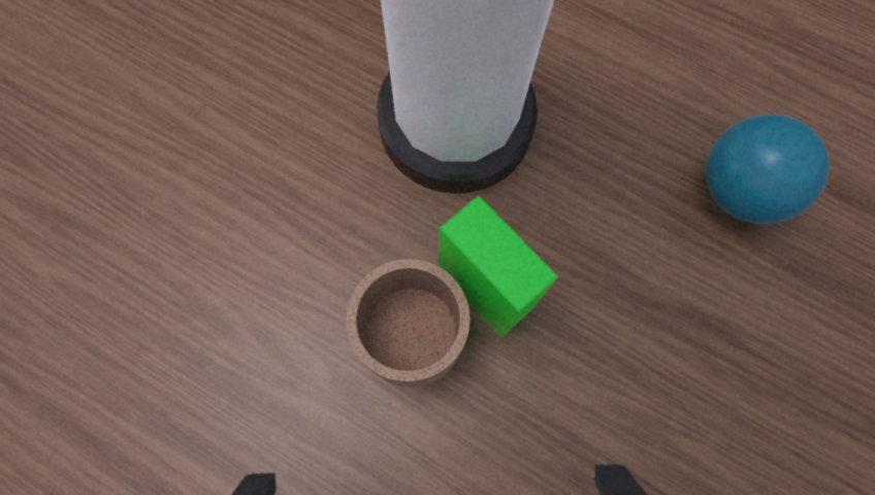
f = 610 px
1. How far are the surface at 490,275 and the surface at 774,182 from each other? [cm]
about 15.1cm
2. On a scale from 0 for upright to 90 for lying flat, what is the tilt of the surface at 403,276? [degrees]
about 1 deg
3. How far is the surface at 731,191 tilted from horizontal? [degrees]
about 77 deg
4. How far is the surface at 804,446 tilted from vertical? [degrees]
about 90 deg
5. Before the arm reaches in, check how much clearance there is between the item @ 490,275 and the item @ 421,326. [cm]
about 0.5cm
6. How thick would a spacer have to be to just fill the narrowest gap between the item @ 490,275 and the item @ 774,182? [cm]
about 11.0cm
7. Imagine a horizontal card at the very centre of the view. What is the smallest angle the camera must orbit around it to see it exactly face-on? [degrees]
about 17 deg
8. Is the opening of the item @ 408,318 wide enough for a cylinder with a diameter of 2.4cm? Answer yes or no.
yes
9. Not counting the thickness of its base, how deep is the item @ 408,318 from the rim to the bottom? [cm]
about 3.9cm
